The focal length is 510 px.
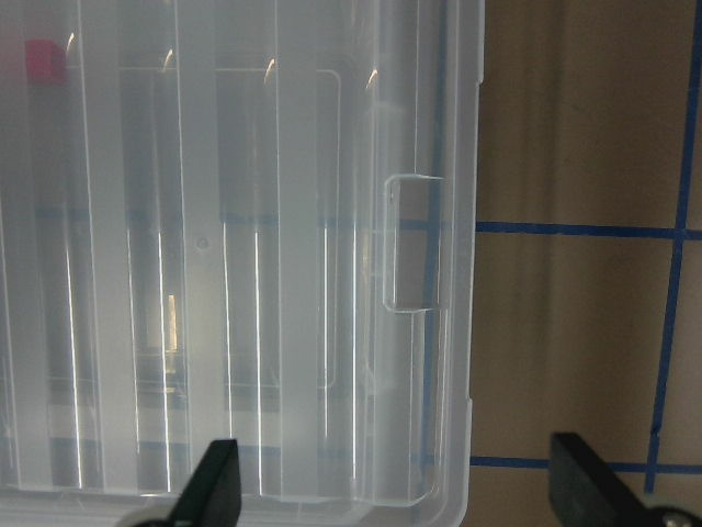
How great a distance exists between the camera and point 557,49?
0.47m

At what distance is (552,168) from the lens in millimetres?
481

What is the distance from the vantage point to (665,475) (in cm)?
51.8

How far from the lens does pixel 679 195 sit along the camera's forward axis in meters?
0.48

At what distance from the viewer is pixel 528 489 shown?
523 millimetres

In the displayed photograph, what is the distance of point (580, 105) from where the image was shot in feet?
1.55

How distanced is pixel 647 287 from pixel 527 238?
0.13 meters

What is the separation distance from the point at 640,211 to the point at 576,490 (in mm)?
431

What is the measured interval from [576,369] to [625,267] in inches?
4.35

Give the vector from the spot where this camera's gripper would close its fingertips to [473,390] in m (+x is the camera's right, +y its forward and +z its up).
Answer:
(0.108, 0.350, -0.069)

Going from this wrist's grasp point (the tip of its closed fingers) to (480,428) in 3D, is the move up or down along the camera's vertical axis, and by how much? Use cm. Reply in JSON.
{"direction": "down", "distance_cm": 10.9}

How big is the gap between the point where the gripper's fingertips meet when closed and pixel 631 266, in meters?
0.42

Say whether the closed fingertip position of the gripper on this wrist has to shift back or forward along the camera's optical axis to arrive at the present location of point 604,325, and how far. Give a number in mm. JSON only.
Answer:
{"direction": "forward", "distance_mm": 339}

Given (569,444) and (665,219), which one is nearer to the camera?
(569,444)

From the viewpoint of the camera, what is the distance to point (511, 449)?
0.52 metres

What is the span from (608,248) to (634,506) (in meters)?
0.43

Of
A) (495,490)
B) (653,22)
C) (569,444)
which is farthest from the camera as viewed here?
(495,490)

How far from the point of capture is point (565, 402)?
20.10 inches

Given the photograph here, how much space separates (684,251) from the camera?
1.603 feet

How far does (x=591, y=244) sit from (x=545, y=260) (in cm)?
4.6

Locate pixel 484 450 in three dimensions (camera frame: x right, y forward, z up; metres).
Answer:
(0.133, 0.519, -0.190)

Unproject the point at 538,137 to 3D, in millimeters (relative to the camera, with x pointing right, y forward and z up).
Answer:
(173, 478, 118)

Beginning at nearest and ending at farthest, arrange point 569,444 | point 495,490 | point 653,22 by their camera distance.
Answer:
point 569,444, point 653,22, point 495,490

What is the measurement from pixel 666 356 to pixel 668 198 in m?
0.15

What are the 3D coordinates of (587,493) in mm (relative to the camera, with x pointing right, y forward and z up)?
(56, 121, -55)

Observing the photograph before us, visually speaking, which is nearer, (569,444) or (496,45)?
(569,444)
